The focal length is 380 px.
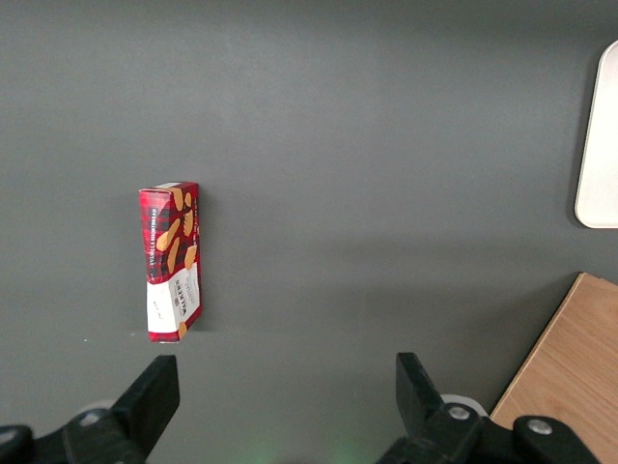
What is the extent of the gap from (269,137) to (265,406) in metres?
0.433

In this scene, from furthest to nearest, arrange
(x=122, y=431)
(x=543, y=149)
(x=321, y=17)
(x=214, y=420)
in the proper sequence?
1. (x=214, y=420)
2. (x=543, y=149)
3. (x=321, y=17)
4. (x=122, y=431)

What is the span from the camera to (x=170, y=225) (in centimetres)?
46.4

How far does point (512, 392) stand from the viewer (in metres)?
0.592

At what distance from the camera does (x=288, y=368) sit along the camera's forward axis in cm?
60.6

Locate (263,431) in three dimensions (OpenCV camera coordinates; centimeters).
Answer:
(-8.3, 33.0, 63.3)

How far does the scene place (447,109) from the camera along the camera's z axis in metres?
0.520

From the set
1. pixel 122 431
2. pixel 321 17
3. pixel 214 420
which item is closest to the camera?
pixel 122 431

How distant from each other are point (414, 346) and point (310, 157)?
347 millimetres

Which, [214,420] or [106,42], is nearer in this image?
[106,42]

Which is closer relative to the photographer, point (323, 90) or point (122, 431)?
point (122, 431)

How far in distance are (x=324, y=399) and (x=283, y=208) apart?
0.327m

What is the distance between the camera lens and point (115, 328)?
22.92 inches

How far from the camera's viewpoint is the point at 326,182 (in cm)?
54.1

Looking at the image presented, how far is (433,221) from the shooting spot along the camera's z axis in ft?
1.822

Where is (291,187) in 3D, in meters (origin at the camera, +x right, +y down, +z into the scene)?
(-0.030, -0.072, 0.542)

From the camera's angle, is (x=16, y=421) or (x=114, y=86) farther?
(x=16, y=421)

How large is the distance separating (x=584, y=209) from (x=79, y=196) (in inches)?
29.13

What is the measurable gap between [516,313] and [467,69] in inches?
14.78

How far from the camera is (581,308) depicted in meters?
0.542

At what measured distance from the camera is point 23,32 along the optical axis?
49.1 cm

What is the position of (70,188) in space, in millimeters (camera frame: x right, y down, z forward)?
(-347, -70, 534)

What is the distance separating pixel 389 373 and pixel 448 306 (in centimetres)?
14.9
